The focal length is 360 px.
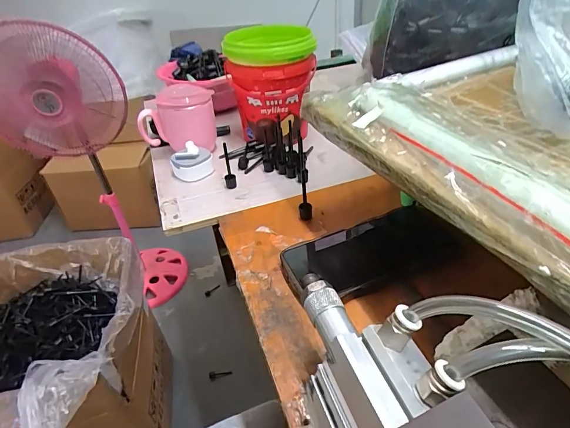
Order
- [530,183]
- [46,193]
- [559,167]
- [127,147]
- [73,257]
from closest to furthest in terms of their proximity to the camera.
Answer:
[530,183] < [559,167] < [73,257] < [127,147] < [46,193]

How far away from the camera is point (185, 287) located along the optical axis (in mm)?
1320

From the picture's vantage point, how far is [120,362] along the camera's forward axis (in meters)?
0.654

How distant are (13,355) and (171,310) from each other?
52.0cm

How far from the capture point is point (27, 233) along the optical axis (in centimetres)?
160.9

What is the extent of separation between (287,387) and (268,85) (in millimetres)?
383

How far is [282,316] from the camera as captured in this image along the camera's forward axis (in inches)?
12.48

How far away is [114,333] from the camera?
0.631m

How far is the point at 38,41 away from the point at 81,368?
0.745m

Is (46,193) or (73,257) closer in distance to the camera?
(73,257)

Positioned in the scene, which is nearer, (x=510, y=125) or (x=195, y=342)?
(x=510, y=125)

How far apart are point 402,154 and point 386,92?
0.083 metres

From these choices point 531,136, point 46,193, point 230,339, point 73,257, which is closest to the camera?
point 531,136

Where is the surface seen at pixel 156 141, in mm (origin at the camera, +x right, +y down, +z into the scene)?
(-199, -111, 560)

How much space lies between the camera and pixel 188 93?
516 mm

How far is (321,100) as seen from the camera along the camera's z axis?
34.6 cm

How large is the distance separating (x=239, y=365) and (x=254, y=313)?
0.820m

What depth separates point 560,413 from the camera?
0.186 m

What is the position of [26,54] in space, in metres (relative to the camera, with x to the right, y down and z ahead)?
(-0.624, -0.385, 0.877)

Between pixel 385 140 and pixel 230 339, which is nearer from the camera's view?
pixel 385 140

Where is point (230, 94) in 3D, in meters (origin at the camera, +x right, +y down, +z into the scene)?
(-0.102, -0.220, 0.673)

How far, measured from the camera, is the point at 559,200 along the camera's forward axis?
17.0 centimetres

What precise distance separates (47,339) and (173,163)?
52.6cm
